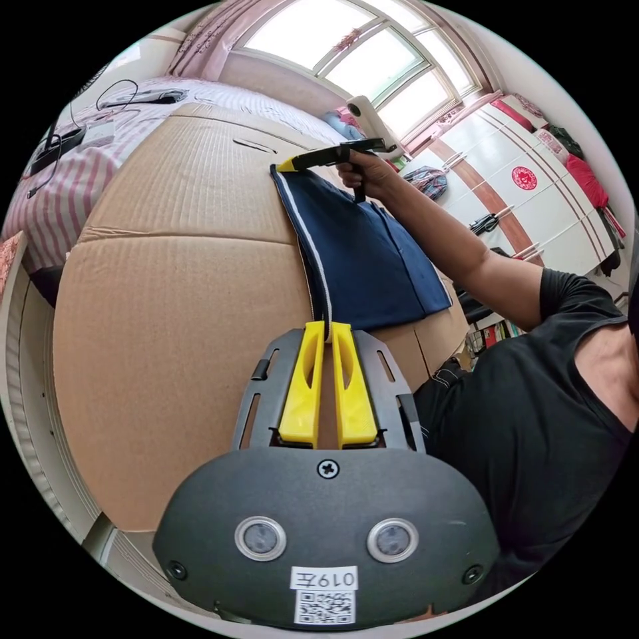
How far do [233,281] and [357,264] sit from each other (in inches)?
12.76

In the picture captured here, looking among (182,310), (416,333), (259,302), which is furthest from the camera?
(416,333)

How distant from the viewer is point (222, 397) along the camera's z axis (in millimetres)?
216

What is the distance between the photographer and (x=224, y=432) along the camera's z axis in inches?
7.81

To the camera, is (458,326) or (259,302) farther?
(458,326)

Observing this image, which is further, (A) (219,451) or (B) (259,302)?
(B) (259,302)

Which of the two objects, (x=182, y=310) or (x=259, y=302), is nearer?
(x=182, y=310)

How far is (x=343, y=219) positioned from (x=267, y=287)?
373 mm

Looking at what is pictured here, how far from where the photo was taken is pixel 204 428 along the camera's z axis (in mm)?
186

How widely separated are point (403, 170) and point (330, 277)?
5.14m

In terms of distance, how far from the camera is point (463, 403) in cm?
39.1

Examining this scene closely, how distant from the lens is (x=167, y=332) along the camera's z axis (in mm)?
199

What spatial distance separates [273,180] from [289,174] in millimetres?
54

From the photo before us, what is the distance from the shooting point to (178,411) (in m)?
0.17

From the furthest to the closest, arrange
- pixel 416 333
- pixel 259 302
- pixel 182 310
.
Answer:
pixel 416 333
pixel 259 302
pixel 182 310

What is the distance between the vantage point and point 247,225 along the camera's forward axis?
34.5 cm

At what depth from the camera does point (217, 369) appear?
225 mm

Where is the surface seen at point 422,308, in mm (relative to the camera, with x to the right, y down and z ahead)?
(367, -58, 645)

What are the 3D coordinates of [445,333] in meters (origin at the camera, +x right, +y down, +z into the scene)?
(0.588, 0.044, 0.796)

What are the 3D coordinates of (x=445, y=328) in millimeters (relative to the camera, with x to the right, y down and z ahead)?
(602, 22, 815)

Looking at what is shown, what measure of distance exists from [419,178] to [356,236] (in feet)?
13.86

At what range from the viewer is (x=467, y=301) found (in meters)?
2.70

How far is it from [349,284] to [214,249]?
11.52 inches
